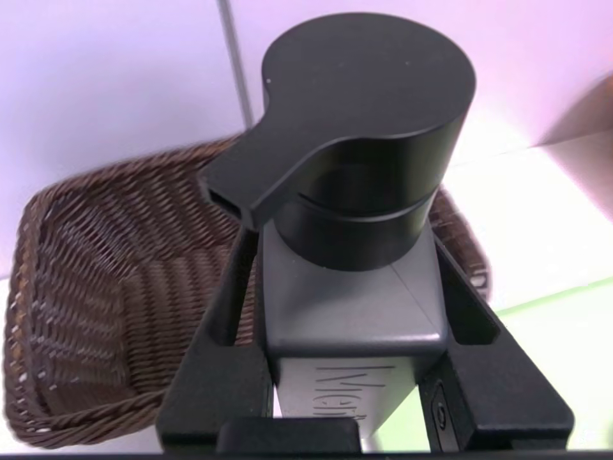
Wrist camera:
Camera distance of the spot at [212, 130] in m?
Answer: 0.338
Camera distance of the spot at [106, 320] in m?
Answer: 0.330
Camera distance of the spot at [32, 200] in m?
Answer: 0.311
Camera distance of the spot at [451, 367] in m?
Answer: 0.108
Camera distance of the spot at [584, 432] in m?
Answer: 0.282
